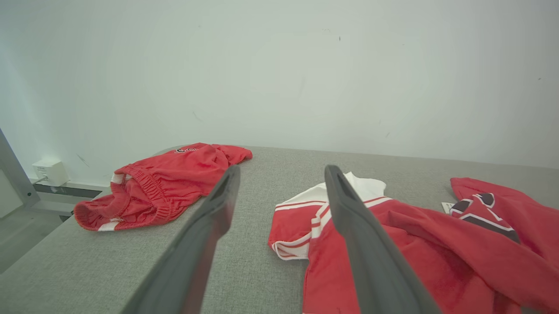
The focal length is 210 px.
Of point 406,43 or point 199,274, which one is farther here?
point 406,43

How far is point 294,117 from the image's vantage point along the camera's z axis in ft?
2.019

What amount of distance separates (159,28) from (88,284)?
23.90 inches

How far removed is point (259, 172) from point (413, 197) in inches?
9.81

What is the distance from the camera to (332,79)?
565 millimetres

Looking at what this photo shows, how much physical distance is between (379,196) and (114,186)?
1.244 ft

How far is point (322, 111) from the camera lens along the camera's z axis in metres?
0.603

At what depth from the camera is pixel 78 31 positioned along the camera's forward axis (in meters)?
0.547

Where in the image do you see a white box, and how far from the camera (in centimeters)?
[50, 171], 71.3 centimeters

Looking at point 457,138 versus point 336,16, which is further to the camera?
point 457,138

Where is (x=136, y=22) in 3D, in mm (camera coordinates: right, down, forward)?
(-384, -387, 531)

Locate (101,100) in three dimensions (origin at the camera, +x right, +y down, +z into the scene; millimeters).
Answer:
(-557, -207, 629)

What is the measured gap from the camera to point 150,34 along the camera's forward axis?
54.3 centimetres

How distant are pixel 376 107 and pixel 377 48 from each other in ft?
0.498

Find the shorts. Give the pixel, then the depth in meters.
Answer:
[162, 183], 0.280 meters

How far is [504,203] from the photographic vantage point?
0.226 meters

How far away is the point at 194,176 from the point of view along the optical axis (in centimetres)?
29.3

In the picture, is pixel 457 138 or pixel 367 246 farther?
pixel 457 138

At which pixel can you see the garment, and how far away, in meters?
(425, 256), 0.201 meters

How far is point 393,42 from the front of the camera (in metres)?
0.520
